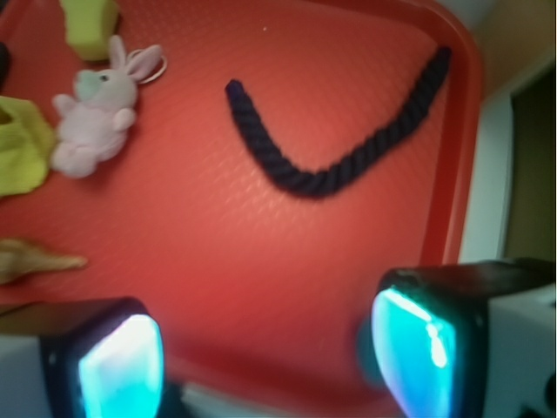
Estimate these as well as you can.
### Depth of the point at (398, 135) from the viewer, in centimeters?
21.2

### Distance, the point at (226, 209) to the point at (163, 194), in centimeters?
4.9

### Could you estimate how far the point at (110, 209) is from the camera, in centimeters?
21.2

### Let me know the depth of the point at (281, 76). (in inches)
8.8

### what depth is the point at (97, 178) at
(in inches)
8.5

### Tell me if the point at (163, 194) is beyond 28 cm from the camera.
no

